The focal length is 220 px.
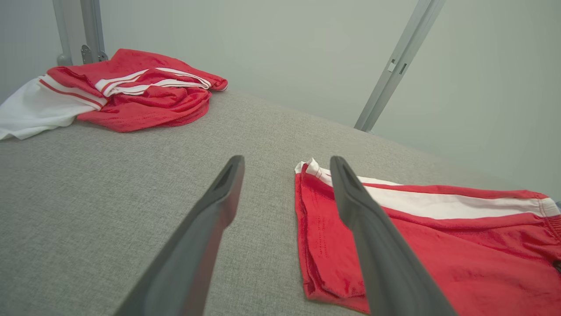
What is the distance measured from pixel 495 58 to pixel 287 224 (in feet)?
2.83

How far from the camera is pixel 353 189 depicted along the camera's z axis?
8.5 centimetres

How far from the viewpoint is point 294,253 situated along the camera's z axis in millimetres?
195

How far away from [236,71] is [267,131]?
48.8 cm

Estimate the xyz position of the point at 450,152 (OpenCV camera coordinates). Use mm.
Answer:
(665, 4, 821)

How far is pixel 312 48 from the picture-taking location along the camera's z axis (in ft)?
2.22

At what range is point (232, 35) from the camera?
680 millimetres

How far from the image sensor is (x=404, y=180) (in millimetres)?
333

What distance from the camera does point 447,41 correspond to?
0.63 metres

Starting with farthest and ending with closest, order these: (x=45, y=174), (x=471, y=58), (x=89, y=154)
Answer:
(x=471, y=58) → (x=89, y=154) → (x=45, y=174)

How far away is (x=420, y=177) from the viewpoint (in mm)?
359

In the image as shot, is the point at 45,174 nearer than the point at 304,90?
Yes

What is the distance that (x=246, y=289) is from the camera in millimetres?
165

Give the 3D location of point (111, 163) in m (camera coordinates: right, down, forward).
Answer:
(-0.177, 0.013, 0.220)

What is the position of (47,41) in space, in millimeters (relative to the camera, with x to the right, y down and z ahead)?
(-663, -311, 567)

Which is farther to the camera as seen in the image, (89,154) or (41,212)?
(89,154)

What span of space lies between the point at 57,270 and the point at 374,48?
2.609 ft

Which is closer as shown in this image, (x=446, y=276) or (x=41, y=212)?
(x=41, y=212)

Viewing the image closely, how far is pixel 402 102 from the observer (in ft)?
2.44

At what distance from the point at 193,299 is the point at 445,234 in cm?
28.5

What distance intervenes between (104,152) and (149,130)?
59 millimetres

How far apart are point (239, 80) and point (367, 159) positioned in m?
0.56

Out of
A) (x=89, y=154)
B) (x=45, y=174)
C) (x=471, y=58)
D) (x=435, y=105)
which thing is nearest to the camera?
(x=45, y=174)
